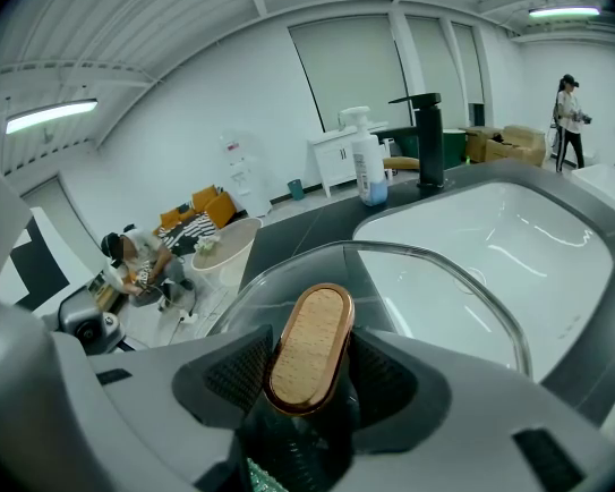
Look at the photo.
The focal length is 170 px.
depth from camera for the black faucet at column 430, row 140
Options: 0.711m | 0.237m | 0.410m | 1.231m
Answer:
0.237m
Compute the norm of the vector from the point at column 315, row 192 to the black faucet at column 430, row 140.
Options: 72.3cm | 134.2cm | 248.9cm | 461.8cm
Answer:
248.9cm
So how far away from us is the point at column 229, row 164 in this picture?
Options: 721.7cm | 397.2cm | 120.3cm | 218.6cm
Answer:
218.6cm
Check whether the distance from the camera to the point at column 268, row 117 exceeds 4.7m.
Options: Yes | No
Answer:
No
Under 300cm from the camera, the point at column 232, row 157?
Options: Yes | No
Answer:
Yes
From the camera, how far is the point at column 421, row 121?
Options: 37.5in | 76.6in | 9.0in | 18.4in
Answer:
9.0in
